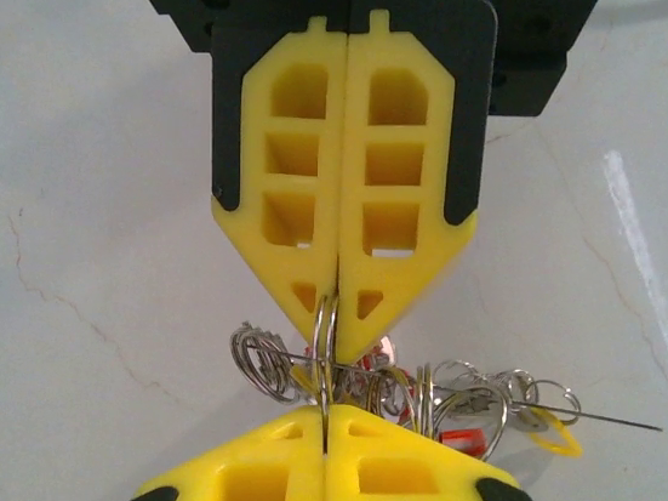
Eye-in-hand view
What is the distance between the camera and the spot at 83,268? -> The spot at 83,268 appears at a camera distance of 336 mm.
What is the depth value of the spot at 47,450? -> In this image, the depth of the spot at 47,450 is roughly 299 mm.
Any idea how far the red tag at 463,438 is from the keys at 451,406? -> The distance of the red tag at 463,438 from the keys at 451,406 is about 16 mm.
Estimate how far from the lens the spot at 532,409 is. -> The camera is separated from the spot at 532,409 by 240 mm.
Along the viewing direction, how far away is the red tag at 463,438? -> From the viewpoint of this photo, the red tag at 463,438 is 234 mm away.
